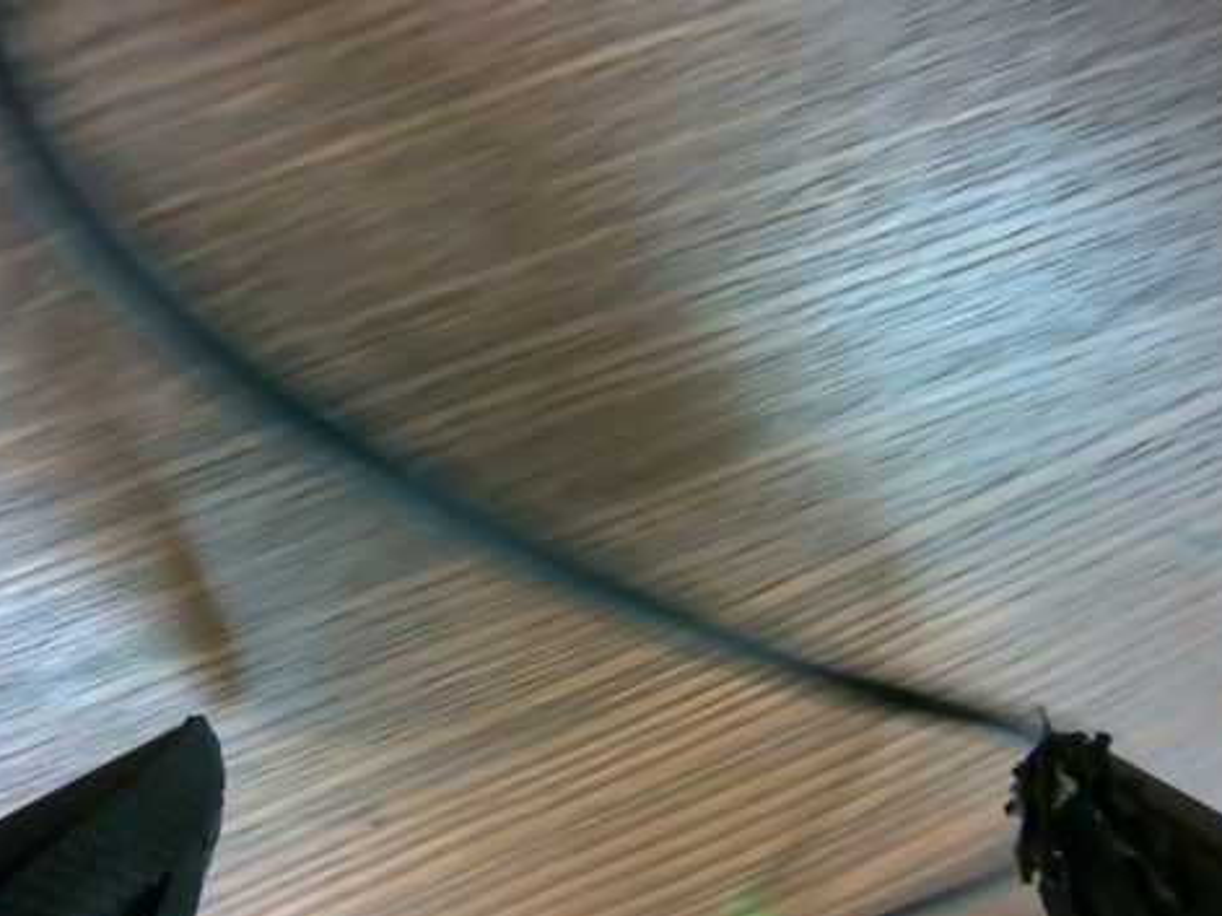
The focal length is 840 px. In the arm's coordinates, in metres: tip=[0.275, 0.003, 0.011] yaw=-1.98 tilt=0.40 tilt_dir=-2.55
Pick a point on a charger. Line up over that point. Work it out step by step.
Charger: pixel (455, 507)
Going straight down, the gripper lands at: (564, 615)
Error right in the picture ≈ -0.011 m
Error up in the picture ≈ 0.021 m
Picture right, in the arm's axes = (cos(yaw), sin(yaw)) = (cos(-1.98), sin(-1.98)) = (-0.398, -0.917)
Picture up, in the arm's axes = (-sin(yaw), cos(yaw)) = (0.917, -0.398)
Move = error right × picture right + error up × picture up = -0.011 × (-0.398, -0.917) + 0.021 × (0.917, -0.398) = (0.024, 0.002) m
New position = tip + move = (0.275, 0.003) + (0.024, 0.002) = (0.299, 0.005) m
Distance to move = √(0.024² + 0.002²) = 0.024 m
Lined up before moving (within 0.02 m)? 0.024 ≥ 0.02, so no
